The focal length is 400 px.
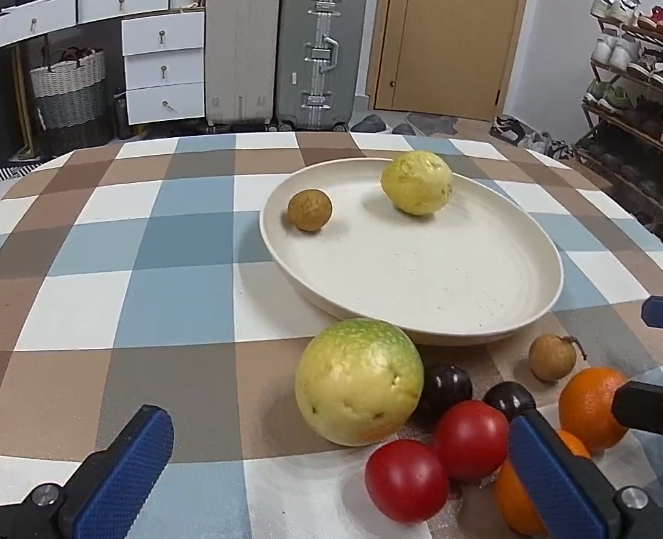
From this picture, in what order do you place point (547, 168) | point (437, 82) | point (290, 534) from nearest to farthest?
point (290, 534) → point (547, 168) → point (437, 82)

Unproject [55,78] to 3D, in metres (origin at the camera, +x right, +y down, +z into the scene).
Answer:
(-1.197, -0.850, 1.297)

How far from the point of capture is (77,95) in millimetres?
1380

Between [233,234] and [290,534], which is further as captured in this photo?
[233,234]

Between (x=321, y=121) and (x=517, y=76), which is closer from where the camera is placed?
(x=321, y=121)

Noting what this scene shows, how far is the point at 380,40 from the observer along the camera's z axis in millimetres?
2057

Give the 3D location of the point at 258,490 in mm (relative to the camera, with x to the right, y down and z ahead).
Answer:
(-29, 86, 139)

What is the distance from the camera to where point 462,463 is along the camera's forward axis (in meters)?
0.136

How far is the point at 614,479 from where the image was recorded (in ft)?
0.484

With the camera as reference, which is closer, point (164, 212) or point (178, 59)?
point (164, 212)

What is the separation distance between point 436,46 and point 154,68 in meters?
1.616

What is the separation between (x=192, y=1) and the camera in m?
1.341

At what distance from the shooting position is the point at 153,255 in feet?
0.823

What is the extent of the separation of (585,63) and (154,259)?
2427mm

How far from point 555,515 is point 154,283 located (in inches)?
9.12

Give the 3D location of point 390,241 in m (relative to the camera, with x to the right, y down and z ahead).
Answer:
(0.042, -0.020, 0.287)

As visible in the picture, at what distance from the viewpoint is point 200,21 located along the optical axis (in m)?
1.382

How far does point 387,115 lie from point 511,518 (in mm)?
2406

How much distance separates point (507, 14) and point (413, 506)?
9.183ft

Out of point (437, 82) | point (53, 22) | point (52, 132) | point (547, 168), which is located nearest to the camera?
point (547, 168)

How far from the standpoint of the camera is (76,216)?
0.283m

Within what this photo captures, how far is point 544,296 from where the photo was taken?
23.1cm

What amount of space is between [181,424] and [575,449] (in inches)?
6.59
